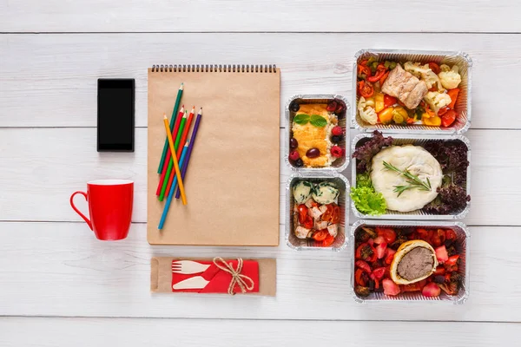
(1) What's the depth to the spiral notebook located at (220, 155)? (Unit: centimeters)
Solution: 104.8 centimeters
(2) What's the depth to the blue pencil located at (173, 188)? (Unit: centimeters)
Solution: 104.8 centimeters
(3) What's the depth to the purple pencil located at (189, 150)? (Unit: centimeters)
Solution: 104.3 centimeters
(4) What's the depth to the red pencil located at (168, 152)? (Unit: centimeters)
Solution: 104.4 centimeters
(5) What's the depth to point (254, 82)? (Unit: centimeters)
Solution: 104.4 centimeters
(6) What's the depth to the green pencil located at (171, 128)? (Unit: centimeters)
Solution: 104.4 centimeters
